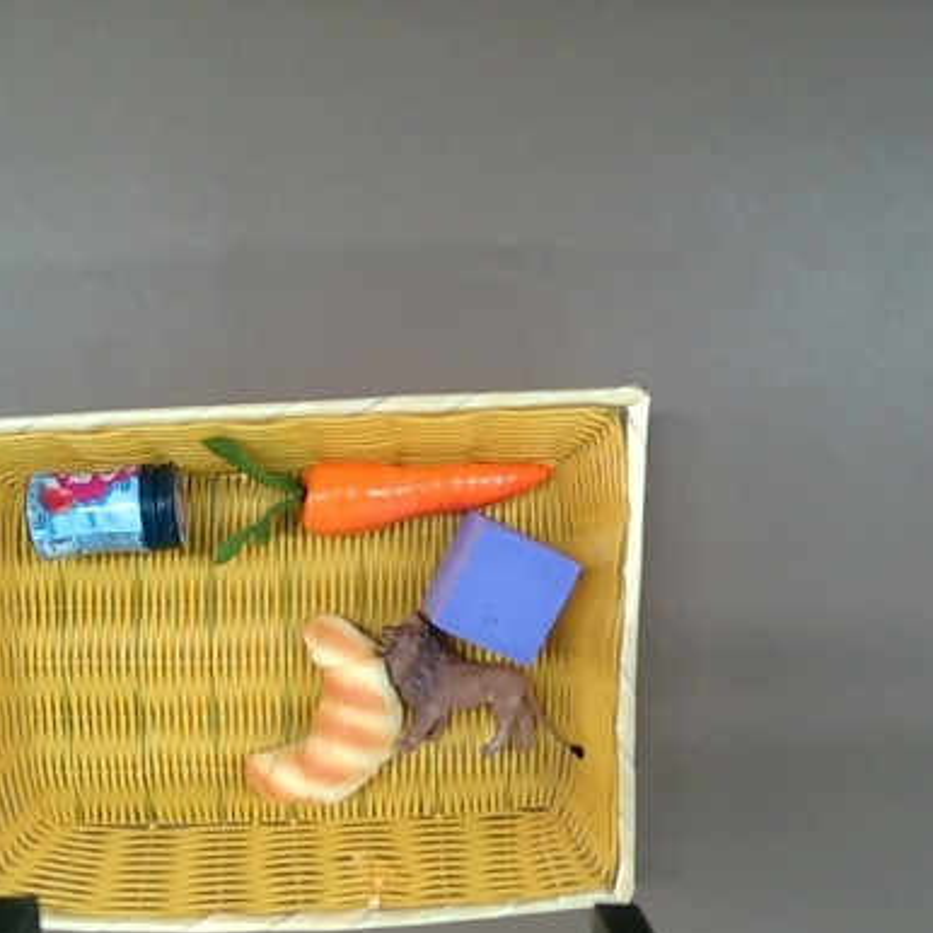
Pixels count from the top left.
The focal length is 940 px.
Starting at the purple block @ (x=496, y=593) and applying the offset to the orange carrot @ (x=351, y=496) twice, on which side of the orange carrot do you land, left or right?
Left.

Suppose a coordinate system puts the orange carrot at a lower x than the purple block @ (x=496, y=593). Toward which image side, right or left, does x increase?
Right.

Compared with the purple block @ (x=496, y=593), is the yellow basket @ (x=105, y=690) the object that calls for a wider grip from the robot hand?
Yes.

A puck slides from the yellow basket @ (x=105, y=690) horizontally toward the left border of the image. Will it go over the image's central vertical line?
No.

